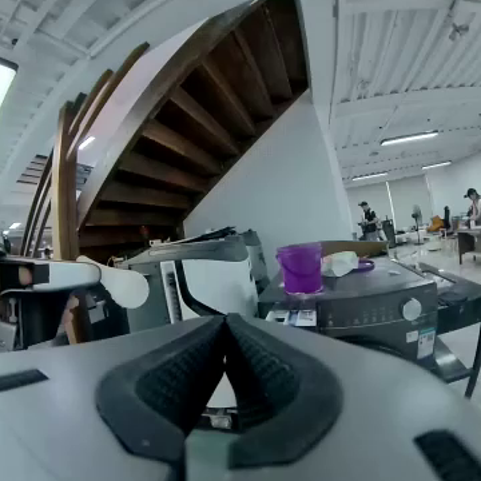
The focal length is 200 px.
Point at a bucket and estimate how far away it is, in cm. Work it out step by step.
Pixel: (299, 262)
Edges: (283, 269), (320, 268)
Span in the image = √((320 − 283)² + (269 − 268)²) = 37 px
Real span ≈ 13.2 cm
Depth = focal length × real span ÷ span in the image = 200 × 13.2 ÷ 37 = 71.4 cm
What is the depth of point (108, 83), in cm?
109.2
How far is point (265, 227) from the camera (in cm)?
210.3
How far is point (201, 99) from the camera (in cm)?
137.3
